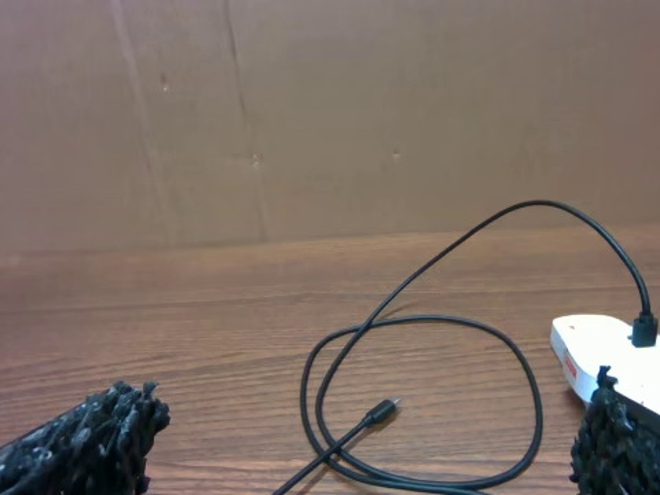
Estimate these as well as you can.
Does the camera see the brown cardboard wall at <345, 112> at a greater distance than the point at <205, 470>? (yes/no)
yes

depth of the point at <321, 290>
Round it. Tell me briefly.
Around 0.51 meters.

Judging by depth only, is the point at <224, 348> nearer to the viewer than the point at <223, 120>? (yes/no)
yes

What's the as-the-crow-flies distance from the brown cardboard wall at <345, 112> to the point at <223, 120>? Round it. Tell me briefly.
~0.16 meters

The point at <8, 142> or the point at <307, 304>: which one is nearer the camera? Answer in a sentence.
It looks like the point at <307, 304> is nearer.

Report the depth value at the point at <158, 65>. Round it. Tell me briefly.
Around 0.58 meters.

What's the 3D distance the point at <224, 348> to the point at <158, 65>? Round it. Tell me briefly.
roughly 0.38 meters

